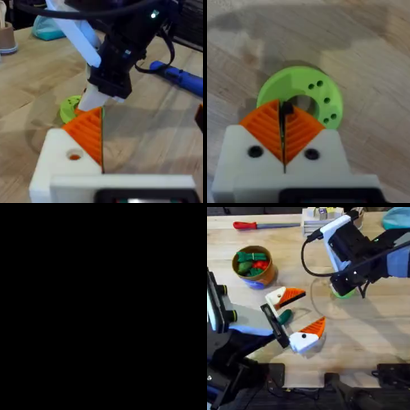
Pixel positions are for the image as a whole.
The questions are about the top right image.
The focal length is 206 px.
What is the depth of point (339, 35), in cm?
20.3
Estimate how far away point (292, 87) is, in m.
0.188
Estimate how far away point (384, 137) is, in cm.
24.4
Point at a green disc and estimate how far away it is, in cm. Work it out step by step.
Pixel: (322, 97)
Edge pixels: (265, 81), (342, 104)
Size in pixels = √((342 − 265)² + (104 − 81)²) = 80 px
True size ≈ 7.6 cm
Distance = focal length × true size / size in pixels = 206 × 7.6 / 80 = 19.6 cm
